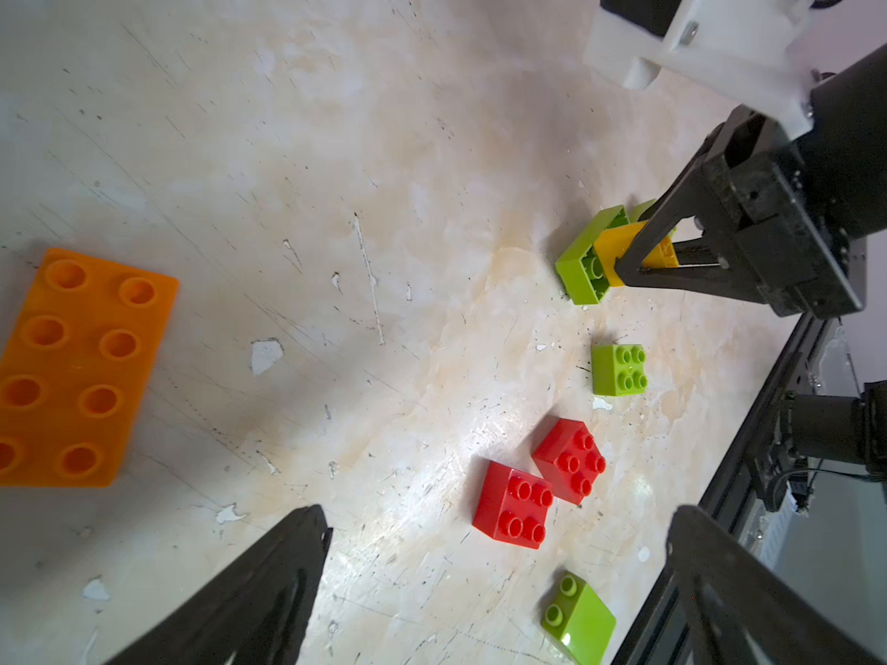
Query: Is the gripper going to be short of the tall lime-green brick located at [577, 617] even after moving 2.5 cm in the direction it points? Return JSON.
Result: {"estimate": true}
Query: In the camera on the hand, the tall lime-green brick located at [577, 617] is how much up or down from the gripper center line? (Unit: cm) Return JSON. Count up as positive.
Result: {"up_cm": -14.6}
Query: Give the two-axis move, ignoring depth, that centers the gripper on the orange brick located at [52, 425]. (Unit: cm) Return JSON. Use signs: + is left and up.
Result: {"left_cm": 12.6, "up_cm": 1.4}
Query: What depth does the camera see the orange brick located at [52, 425] at? (Unit: cm) Return JSON.
Result: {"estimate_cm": 10.6}
Query: Exercise: find the lateral displacement from the fingertips to the tall lime-green brick located at [577, 617]. (Unit: cm) Return JSON. Count left as positive.
Result: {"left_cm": -4.8}
